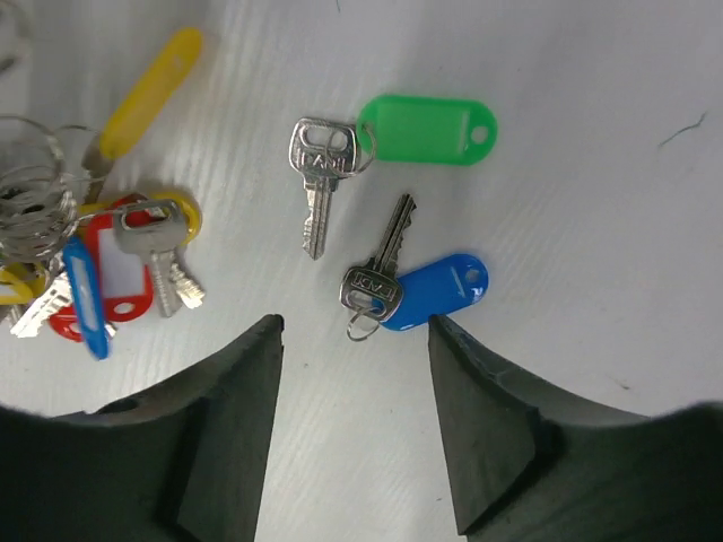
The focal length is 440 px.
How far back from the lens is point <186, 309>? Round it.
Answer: 7 in
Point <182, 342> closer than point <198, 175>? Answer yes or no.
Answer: No
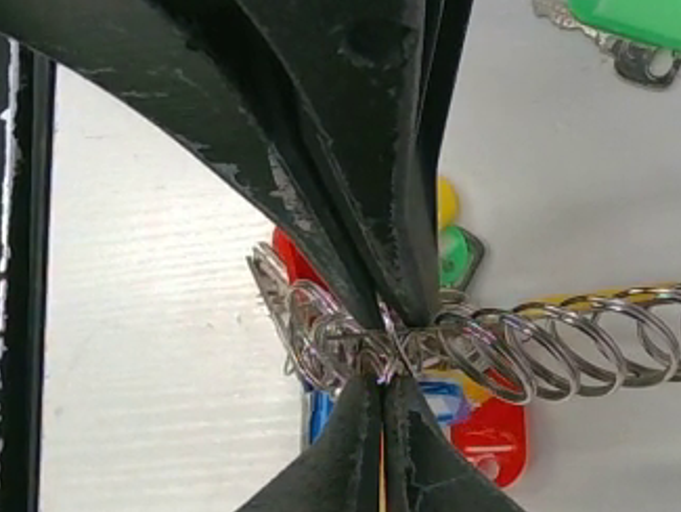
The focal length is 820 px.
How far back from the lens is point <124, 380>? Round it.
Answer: 11 in
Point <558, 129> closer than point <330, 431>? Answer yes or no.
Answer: No
